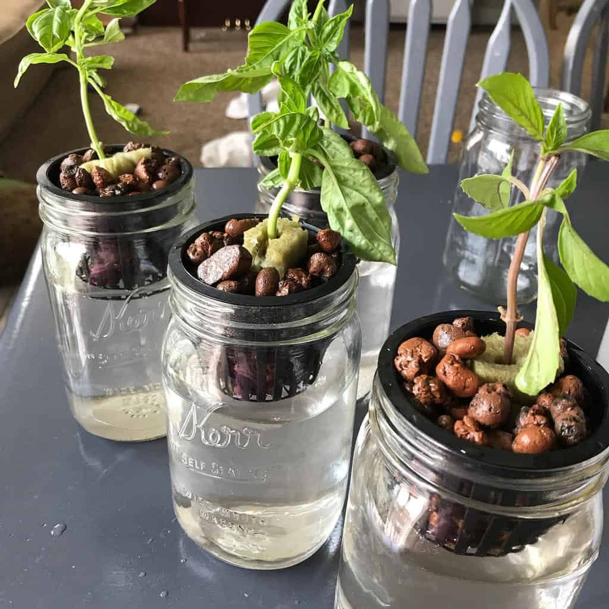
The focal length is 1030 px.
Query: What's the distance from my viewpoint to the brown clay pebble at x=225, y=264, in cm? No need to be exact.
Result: 48cm
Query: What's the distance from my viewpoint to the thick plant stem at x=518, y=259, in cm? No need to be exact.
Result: 45cm
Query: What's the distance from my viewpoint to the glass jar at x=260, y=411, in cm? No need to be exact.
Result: 52cm
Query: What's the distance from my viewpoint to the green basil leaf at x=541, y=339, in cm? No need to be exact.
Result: 42cm
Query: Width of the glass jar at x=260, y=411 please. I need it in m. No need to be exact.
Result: 0.10m
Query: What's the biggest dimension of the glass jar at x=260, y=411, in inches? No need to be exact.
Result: 7in
